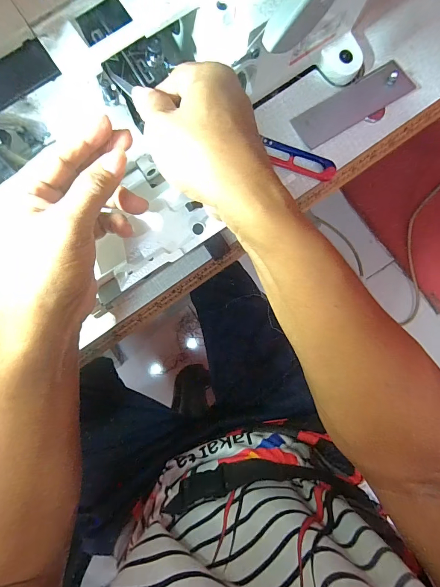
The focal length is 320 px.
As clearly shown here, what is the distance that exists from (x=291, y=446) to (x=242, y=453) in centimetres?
6.4

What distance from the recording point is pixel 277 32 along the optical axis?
0.211 meters

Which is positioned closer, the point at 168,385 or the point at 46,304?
the point at 46,304

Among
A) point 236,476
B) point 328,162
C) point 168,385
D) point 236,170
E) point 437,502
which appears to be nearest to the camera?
point 236,170

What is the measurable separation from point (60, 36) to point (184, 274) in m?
0.198

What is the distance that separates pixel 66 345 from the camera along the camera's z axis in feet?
0.679

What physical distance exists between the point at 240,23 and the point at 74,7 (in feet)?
0.376

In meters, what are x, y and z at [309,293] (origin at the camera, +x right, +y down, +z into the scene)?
(0.054, 0.000, 0.194)

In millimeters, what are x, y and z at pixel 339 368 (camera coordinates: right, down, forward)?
(77, 48, 206)

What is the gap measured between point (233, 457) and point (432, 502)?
0.710ft

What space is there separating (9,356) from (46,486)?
118mm

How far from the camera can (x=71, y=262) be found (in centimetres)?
17.9

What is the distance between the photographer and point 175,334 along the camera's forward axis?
1.024 meters

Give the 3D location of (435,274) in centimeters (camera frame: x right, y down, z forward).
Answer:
(64.6, -5.9, 96.4)

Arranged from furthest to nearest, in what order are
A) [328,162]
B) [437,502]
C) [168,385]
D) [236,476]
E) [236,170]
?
[168,385] > [236,476] > [328,162] > [437,502] > [236,170]

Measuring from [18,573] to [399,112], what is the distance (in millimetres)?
517

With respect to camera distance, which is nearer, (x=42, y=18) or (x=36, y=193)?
(x=36, y=193)

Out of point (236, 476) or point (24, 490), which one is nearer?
point (24, 490)

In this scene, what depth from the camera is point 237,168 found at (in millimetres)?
175

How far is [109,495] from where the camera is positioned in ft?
1.460

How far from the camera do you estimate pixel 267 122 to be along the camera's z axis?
0.319 metres

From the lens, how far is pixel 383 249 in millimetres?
1065

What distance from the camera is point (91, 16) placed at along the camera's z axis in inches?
9.10
